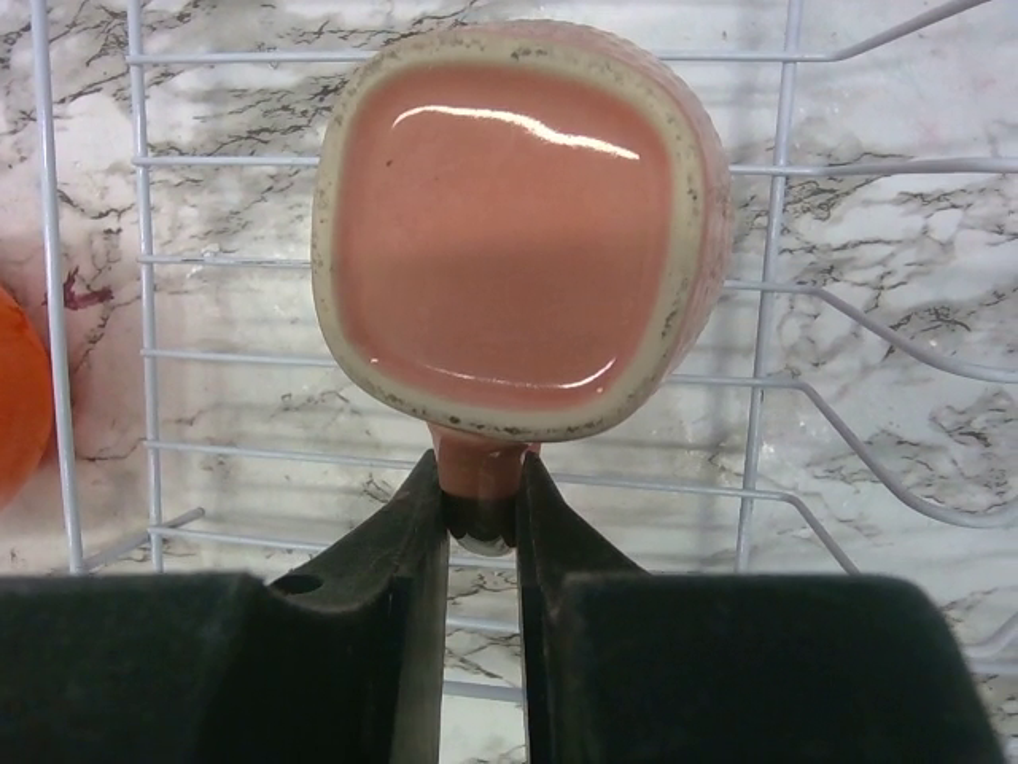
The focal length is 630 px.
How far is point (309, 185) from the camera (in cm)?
21.1
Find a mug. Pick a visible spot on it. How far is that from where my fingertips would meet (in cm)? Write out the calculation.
Where the fingertips would meet: at (487, 468), depth ≈ 14.9 cm
Mug: at (517, 223), depth ≈ 7.5 cm
Forward = object depth - fingertip depth = 7.5 - 14.9 = -7.4 cm
Right of the fingertips ≈ 0.7 cm
Down from the fingertips ≈ -3.9 cm
Straight-line distance = √(forward² + right² + down²) = √((-7.4)² + 0.7² + (-3.9)²) = 8.4 cm
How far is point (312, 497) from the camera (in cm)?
22.7
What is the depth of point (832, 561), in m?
0.209
